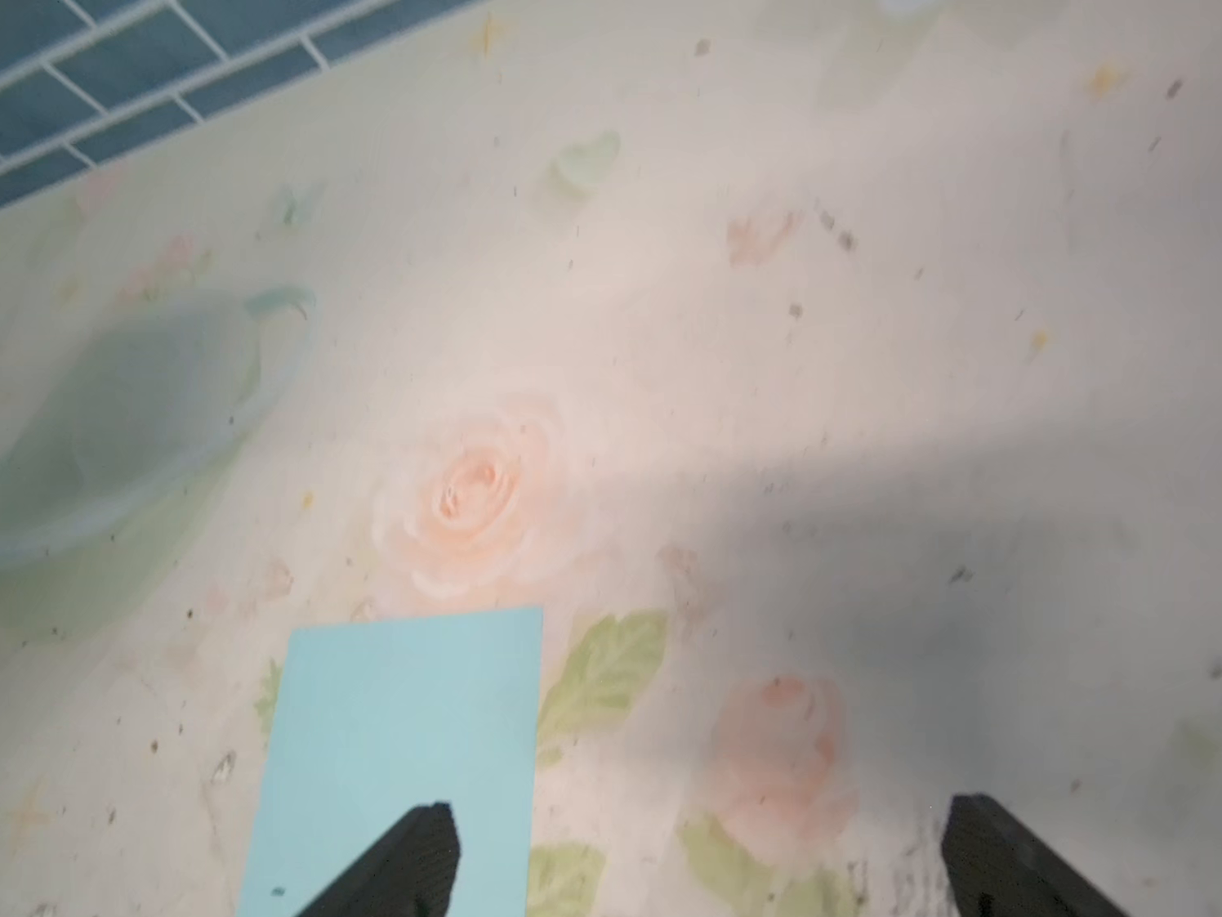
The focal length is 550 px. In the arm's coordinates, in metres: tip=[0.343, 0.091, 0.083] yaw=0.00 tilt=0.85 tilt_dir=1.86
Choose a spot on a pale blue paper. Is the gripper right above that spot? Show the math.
Pale blue paper: pixel (401, 723)
Where the gripper would land: (768, 780)
Error right in the image ≈ -0.138 m
Error up in the image ≈ 0.014 m
Image right, in the arm's axes = (cos(yaw), sin(yaw)) = (cos(0.00), sin(0.00)) = (1.000, 0.000)
Image up, in the arm's axes = (-sin(yaw), cos(yaw)) = (0.000, 1.000)
Move = error right × image right + error up × image up = -0.138 × (1.000, 0.000) + 0.014 × (0.000, 1.000) = (-0.138, 0.014) m
Goal = tip + move = (0.343, 0.091) + (-0.138, 0.014) = (0.205, 0.105) m
Length of the move = √((-0.138)² + 0.014²) = 0.139 m
Lined up (within 0.02 m)? 0.139 ≥ 0.02, so no
